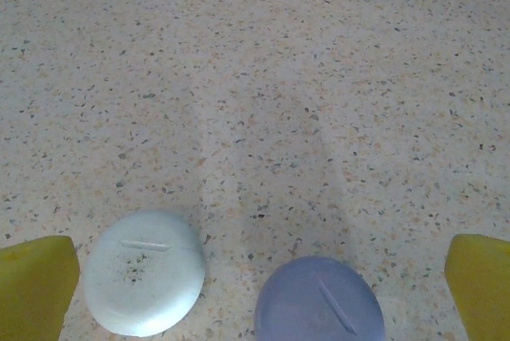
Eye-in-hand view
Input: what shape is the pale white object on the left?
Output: it's round, like a disc.
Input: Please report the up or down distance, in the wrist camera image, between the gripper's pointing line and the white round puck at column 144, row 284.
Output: Down: 2.0 in
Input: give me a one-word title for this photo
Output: discs
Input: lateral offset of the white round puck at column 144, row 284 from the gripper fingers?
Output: Left: 1.7 in
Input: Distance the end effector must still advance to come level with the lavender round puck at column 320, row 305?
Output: 1.0 in
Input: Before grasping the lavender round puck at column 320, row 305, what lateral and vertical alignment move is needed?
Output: Right: 0.9 in, down: 2.1 in
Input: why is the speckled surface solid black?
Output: it's not, it's light cream with specks
